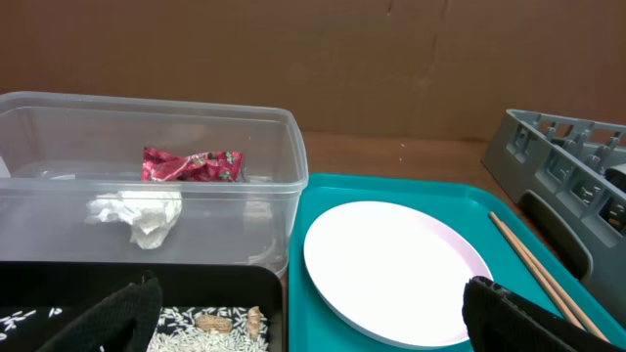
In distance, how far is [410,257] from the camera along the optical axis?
0.341 metres

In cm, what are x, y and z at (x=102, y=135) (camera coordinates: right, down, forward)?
(-25.9, -5.1, 38.6)

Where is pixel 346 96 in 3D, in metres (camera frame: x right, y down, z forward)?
(0.062, -0.151, 0.594)

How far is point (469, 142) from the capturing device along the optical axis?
2.208 ft

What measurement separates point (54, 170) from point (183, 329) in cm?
29.2

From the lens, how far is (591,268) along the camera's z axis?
34.9 cm

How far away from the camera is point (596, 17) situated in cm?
57.0

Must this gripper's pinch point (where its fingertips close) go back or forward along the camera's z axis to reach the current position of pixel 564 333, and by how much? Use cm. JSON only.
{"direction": "back", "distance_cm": 3.4}

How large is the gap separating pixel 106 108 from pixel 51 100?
0.178 ft

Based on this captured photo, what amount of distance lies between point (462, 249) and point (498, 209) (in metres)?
0.138

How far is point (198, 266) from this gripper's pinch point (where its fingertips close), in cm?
17.8

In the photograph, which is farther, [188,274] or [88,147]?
[88,147]

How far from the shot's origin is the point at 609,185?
1.096 ft

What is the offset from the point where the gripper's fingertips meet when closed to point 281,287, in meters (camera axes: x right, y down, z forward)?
(-0.024, 0.052, 0.150)

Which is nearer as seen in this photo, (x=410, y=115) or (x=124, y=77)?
(x=124, y=77)

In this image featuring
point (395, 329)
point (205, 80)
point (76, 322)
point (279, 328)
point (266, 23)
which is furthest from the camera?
point (205, 80)

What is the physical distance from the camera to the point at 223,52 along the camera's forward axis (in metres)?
0.531

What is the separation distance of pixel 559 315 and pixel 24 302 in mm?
471

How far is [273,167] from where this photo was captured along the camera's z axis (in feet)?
1.387

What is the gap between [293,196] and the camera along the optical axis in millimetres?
259

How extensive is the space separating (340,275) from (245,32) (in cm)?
41.7

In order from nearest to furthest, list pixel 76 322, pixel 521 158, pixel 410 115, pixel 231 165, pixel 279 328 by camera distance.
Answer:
pixel 76 322, pixel 279 328, pixel 231 165, pixel 521 158, pixel 410 115

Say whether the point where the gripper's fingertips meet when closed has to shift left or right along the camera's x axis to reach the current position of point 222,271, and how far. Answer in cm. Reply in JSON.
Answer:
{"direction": "left", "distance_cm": 7.0}

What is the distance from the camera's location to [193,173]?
36.4 cm

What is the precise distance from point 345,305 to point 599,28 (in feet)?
2.297

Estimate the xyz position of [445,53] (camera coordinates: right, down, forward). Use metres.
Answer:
(0.240, -0.225, 0.572)
